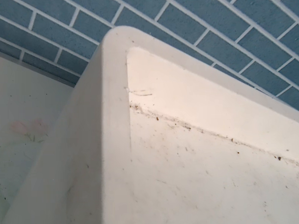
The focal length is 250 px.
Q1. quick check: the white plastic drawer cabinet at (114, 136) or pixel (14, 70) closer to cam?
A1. white plastic drawer cabinet at (114, 136)

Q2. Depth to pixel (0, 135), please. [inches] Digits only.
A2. 13.5

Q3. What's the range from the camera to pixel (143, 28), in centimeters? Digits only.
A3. 46.3

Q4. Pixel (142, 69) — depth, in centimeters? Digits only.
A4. 15.3

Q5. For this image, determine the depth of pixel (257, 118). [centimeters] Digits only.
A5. 20.4

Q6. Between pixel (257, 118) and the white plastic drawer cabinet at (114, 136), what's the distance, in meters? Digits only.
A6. 0.136

